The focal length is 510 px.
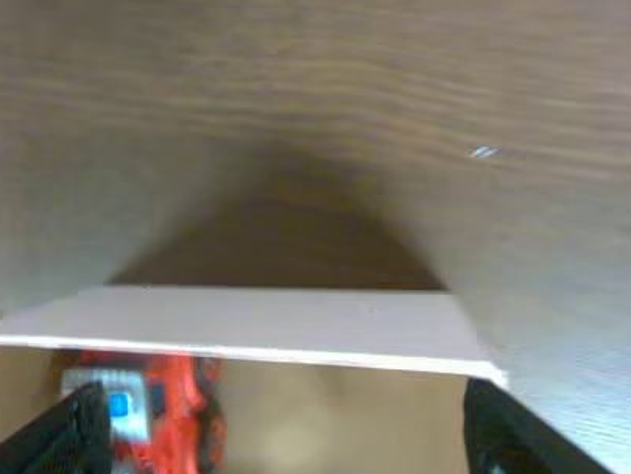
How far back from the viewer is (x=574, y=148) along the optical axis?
0.779ft

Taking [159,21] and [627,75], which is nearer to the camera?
[627,75]

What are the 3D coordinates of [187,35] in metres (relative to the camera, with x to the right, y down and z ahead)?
(-0.067, -0.105, 0.256)

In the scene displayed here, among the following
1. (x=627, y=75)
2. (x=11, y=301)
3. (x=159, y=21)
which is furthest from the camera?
(x=11, y=301)

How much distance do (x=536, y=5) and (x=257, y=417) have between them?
0.789 feet

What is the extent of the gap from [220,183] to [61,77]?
0.110m

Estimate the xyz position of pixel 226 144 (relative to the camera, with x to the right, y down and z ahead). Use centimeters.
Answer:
(-4.6, -4.8, 25.8)

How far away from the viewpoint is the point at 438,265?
250 millimetres

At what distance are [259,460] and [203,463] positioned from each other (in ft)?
0.123

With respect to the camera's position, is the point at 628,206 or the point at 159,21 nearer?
the point at 628,206

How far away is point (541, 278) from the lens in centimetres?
24.4

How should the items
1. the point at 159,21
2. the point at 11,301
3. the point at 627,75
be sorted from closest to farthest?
the point at 627,75, the point at 159,21, the point at 11,301

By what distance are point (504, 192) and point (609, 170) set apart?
4.5 centimetres

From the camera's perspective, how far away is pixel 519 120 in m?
0.239

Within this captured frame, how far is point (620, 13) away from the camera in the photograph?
0.754ft

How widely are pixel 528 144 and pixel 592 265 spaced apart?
6.3 cm

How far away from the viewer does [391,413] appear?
25.8 cm

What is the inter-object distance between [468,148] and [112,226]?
189mm

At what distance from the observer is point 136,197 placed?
0.267 metres

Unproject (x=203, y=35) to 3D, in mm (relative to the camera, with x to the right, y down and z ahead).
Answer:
(-58, -105, 255)

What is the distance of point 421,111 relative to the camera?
0.244 m

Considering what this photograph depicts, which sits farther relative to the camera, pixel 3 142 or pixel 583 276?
pixel 3 142

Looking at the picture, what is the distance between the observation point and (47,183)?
0.273 metres
